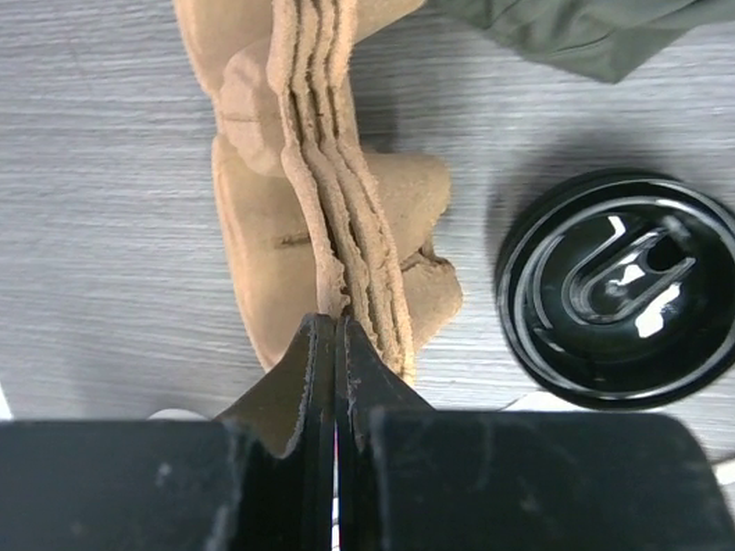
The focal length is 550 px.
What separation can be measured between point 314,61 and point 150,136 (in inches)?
5.60

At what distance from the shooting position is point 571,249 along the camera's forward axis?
0.663 feet

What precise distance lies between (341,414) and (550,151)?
172 mm

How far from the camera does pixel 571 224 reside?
0.622 feet

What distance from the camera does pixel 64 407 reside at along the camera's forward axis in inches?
13.36

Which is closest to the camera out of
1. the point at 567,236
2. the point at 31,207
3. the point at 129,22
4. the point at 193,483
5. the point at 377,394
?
the point at 193,483

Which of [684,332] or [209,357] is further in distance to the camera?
[209,357]

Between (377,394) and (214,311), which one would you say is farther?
(214,311)

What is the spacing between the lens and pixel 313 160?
0.138m

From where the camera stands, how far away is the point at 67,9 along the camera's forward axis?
0.226 meters

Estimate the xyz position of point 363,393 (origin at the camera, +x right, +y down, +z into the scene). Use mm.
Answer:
(-1, 19, 90)

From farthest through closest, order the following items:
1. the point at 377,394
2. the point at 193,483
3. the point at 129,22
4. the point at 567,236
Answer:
1. the point at 129,22
2. the point at 567,236
3. the point at 377,394
4. the point at 193,483

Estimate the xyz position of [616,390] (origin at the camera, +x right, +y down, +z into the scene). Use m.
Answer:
(0.095, 0.044, 0.212)

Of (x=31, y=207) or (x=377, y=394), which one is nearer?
(x=377, y=394)

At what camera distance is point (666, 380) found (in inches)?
8.22

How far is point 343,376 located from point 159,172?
0.193 metres

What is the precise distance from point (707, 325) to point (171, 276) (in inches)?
9.47

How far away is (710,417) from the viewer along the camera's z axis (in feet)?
0.855

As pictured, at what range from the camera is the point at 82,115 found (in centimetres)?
24.7

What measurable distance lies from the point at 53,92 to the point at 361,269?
19.6cm

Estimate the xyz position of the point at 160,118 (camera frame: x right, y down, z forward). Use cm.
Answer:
(-9.4, -7.1, 24.1)

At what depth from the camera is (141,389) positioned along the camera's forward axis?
319 mm
